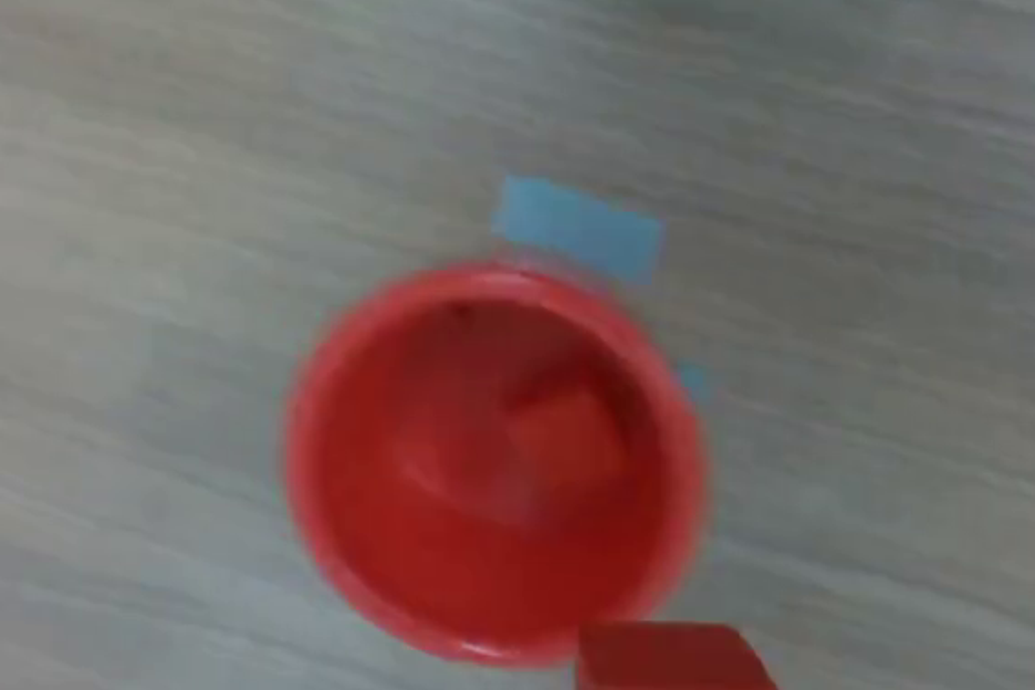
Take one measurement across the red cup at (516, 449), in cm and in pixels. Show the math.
Actual span ≈ 9.5 cm
Endpoints: (316, 558), (668, 368)
Apparent span = √((668 - 316)² + (558 - 368)²) = 400 px
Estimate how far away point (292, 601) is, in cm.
35.3
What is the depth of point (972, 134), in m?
0.285
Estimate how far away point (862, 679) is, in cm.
33.2
